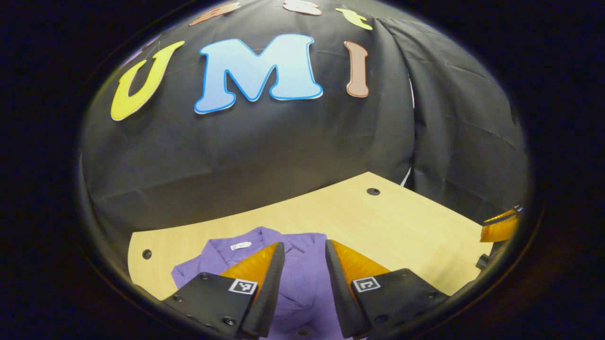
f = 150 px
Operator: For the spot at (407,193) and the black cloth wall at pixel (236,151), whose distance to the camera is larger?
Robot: The spot at (407,193).
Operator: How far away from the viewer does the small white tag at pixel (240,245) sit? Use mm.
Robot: 342 millimeters.
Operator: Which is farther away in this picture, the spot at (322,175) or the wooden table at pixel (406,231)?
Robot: The spot at (322,175).
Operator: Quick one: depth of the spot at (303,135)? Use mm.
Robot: 513 millimeters.
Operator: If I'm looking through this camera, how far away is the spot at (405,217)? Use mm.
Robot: 392 millimeters.
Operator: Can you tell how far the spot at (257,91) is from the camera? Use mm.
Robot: 386 millimeters.
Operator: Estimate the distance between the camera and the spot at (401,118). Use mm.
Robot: 655 millimeters.
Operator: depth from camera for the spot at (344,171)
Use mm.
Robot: 674 millimeters.
